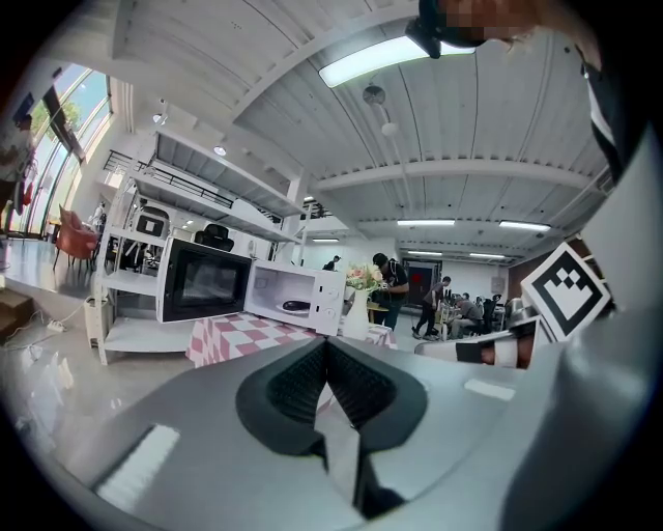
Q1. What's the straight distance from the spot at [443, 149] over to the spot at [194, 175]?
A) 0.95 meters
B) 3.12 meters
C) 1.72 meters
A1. B) 3.12 meters

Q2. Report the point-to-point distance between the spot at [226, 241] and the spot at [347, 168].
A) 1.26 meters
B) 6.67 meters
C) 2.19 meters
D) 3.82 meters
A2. C) 2.19 meters

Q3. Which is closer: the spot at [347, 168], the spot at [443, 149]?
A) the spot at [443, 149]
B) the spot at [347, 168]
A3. A) the spot at [443, 149]

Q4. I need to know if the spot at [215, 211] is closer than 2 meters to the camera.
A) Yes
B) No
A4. A) Yes

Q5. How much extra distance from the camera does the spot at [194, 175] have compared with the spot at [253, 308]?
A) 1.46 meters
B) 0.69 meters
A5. B) 0.69 meters

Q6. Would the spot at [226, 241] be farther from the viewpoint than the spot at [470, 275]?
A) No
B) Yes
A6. A) No

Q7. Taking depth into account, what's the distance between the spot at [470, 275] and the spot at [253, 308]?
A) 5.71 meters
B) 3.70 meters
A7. A) 5.71 meters

